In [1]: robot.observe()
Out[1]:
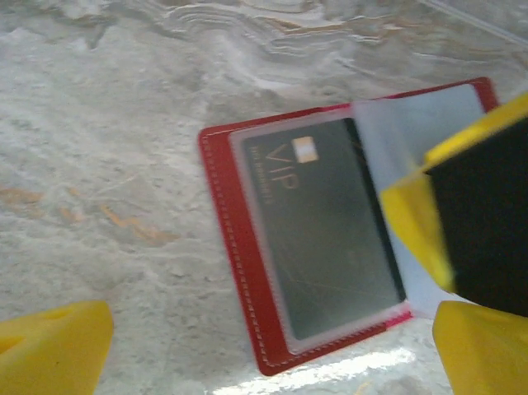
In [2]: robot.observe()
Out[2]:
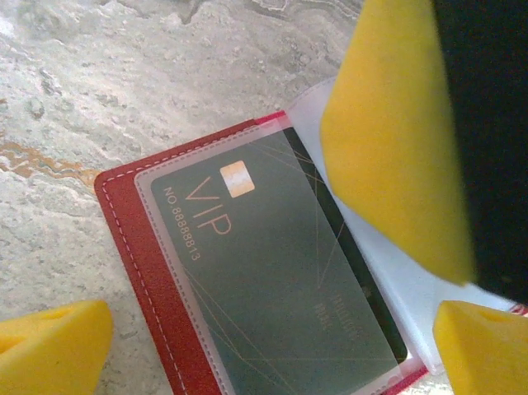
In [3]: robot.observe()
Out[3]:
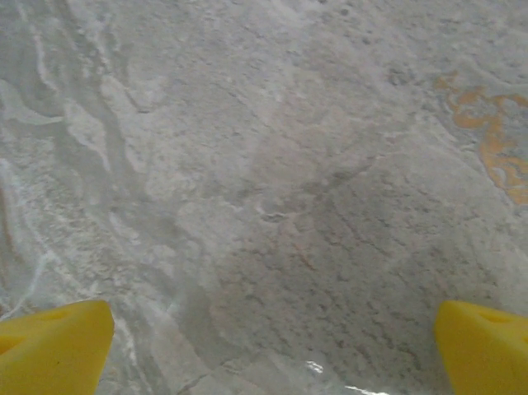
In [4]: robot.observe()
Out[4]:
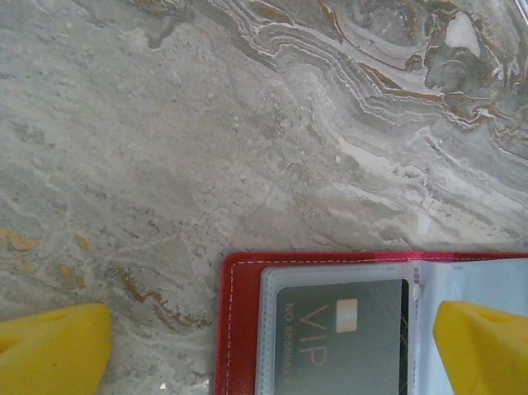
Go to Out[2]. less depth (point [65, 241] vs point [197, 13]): point [65, 241]
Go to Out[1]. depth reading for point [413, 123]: 16.1 cm
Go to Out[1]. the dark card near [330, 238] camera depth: 13.8 cm
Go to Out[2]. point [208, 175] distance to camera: 11.4 cm
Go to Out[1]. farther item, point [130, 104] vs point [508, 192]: point [130, 104]
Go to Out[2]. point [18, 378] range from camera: 6.2 cm
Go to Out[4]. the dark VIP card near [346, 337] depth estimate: 11.5 cm
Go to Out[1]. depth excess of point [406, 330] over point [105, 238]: 2.0 cm
